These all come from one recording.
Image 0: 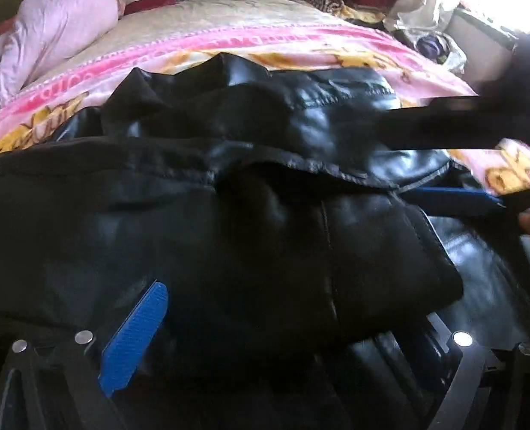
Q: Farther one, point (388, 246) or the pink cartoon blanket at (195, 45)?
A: The pink cartoon blanket at (195, 45) lies farther out.
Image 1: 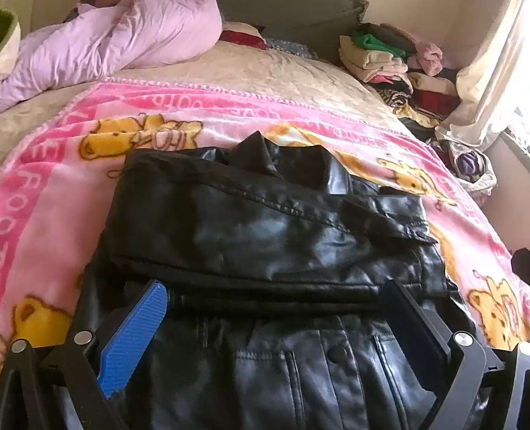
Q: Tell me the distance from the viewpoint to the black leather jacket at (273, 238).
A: The camera is 272 mm from the black leather jacket at (273, 238).
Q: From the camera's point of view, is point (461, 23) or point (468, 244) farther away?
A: Probably point (461, 23).
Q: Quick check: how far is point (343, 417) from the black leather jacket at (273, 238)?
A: My estimate is 188 mm.
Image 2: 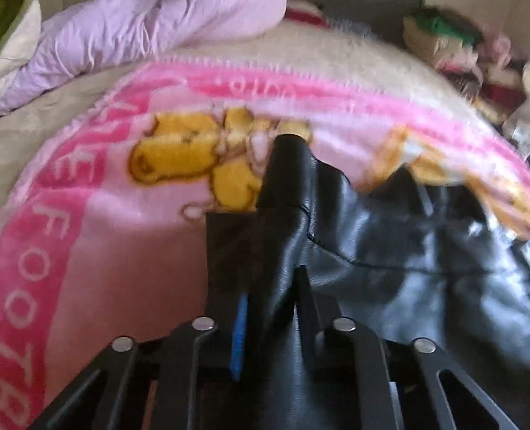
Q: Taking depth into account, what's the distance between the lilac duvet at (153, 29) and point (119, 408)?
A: I'd say 657 mm.
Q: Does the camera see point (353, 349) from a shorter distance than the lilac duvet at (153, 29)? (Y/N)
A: Y
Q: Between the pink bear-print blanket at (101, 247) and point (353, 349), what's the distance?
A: Around 187 mm.
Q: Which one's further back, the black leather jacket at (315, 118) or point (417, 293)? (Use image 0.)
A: The black leather jacket at (315, 118) is the farther one.
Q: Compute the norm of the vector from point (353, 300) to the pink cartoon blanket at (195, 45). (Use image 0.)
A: Roughly 508 mm.
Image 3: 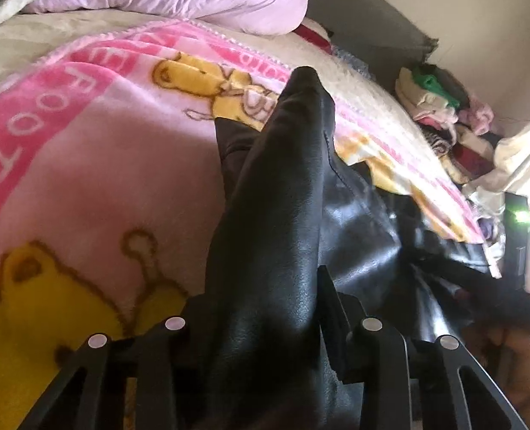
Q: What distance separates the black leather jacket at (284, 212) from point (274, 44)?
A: approx 901 mm
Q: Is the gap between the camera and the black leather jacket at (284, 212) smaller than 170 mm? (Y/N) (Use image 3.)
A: Y
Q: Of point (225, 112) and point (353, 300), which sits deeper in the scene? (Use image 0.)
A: Probably point (225, 112).
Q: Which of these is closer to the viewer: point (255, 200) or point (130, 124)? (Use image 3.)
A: It looks like point (255, 200) is nearer.
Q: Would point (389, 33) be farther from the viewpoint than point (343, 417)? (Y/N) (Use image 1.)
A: Y
